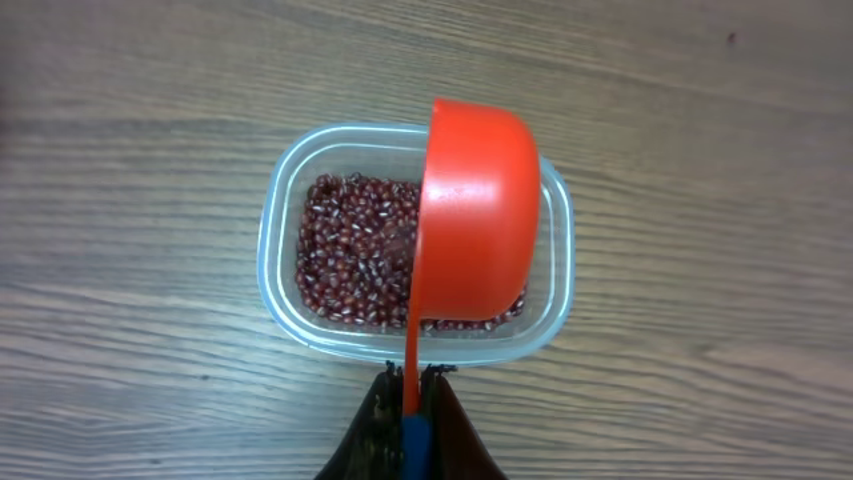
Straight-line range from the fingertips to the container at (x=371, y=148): 0.16 metres.
